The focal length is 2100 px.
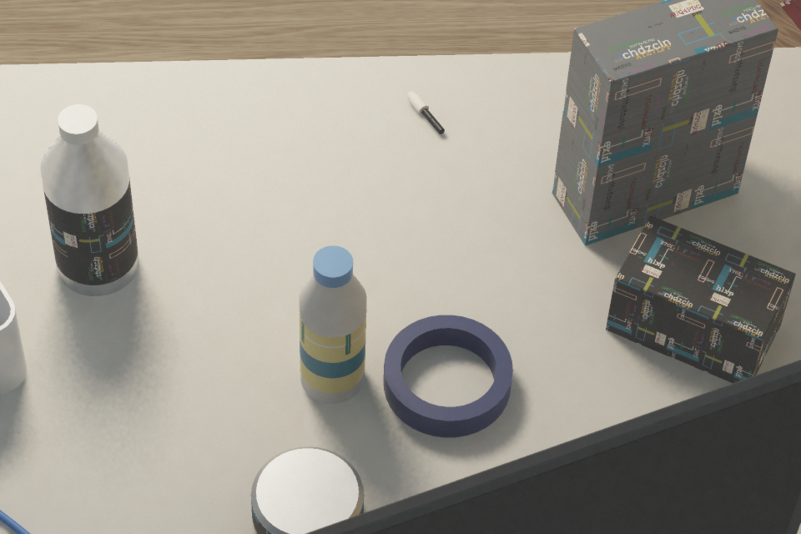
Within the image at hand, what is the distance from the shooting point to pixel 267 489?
5.170 ft

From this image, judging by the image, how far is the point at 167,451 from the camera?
163.5 cm

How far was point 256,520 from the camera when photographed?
61.83 inches

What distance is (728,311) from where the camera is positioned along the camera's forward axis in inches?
64.73

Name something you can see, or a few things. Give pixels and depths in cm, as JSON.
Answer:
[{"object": "bottle", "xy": [332, 328], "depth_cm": 158.6}, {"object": "can", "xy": [304, 491], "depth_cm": 157.5}]

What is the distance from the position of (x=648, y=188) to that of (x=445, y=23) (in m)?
1.49

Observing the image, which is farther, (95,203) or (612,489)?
(95,203)

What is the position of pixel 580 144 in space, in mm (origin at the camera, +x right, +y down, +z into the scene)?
(146, -100, 1708)

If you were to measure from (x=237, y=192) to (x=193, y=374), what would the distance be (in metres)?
0.19

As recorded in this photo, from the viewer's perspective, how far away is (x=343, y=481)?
5.189 feet

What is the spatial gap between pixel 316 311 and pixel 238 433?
13.4 centimetres

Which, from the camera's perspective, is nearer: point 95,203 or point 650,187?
point 95,203

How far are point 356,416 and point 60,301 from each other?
0.876 ft

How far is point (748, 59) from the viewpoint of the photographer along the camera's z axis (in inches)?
65.50

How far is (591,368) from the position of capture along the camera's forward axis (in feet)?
5.56

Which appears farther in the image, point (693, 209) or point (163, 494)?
point (693, 209)

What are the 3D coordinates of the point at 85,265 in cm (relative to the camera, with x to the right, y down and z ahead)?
(-25.4, -0.1, 169.2)

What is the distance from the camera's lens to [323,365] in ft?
5.33
